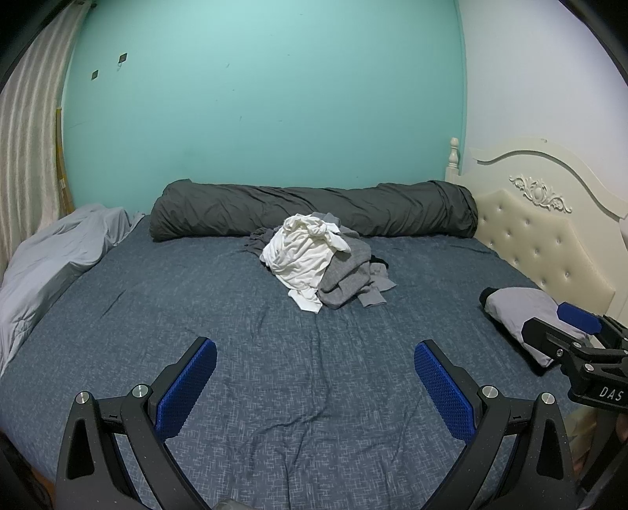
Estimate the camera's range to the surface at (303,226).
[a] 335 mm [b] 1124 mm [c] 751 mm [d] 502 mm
c
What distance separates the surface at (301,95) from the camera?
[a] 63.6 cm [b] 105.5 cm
b
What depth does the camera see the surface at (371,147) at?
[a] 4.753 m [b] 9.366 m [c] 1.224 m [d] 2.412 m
c
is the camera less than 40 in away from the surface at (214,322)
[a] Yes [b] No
a
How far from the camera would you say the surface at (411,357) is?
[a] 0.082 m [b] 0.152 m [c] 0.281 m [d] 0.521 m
d
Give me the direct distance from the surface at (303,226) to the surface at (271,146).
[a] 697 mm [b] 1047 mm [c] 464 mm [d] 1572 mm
a
